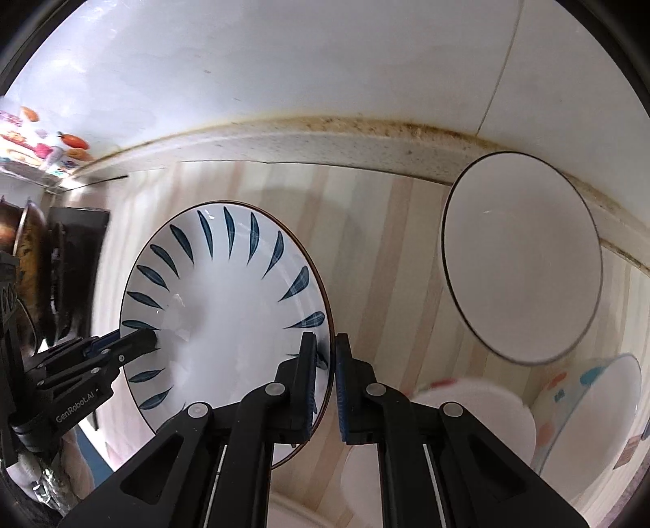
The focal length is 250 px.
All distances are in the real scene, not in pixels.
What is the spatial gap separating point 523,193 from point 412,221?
0.084 metres

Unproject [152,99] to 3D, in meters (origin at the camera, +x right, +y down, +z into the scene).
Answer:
(-0.129, -0.133, 0.121)

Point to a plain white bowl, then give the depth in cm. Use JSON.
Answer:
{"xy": [521, 259], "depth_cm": 13.6}

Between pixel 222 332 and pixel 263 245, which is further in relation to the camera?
pixel 222 332

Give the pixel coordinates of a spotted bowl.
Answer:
(589, 422)

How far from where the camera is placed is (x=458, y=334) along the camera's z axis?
0.145 metres

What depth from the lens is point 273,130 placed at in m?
0.150

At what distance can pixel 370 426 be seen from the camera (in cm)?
6.6

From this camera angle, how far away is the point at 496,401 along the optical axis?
12.8cm

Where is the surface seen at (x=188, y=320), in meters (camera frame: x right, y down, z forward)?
(-0.110, 0.037, 0.183)

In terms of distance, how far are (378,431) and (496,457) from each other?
0.124 ft

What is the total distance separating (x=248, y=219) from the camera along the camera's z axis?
0.150m

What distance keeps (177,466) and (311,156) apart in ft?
0.614

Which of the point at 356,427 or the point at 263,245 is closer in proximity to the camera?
the point at 356,427

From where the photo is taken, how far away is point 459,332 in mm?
145

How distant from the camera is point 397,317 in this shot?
0.157m

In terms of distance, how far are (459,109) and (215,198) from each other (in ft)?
0.654

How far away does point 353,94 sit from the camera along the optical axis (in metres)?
0.110
